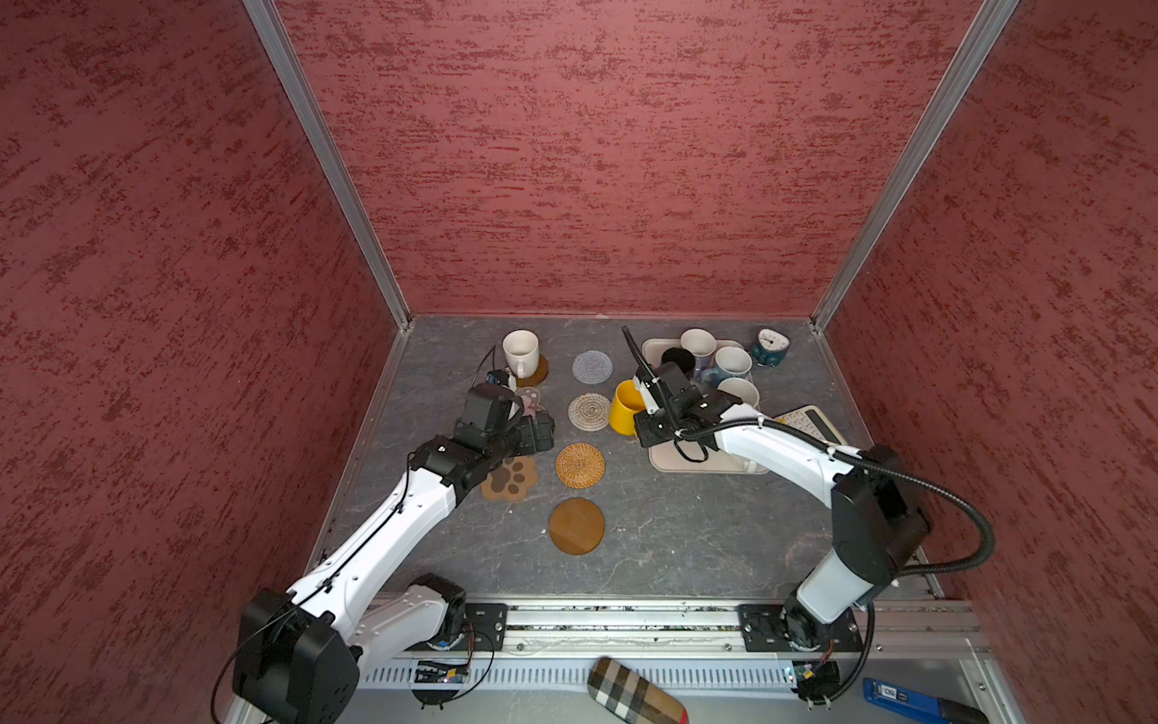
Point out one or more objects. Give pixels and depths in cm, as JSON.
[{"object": "white mug with handle", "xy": [521, 347], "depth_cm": 107.0}, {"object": "brown wooden round coaster", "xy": [577, 526], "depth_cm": 87.1}, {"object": "plaid case", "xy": [605, 674], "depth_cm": 69.0}, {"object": "teal cat mug", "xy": [769, 349], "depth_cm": 111.3}]
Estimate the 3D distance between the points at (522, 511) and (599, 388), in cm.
35.0
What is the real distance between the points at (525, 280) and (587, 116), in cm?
45.1
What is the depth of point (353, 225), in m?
1.019
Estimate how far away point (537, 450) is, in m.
0.729
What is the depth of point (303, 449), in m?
0.859
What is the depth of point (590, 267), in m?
1.139
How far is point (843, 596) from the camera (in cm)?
57.5
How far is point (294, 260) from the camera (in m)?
0.826
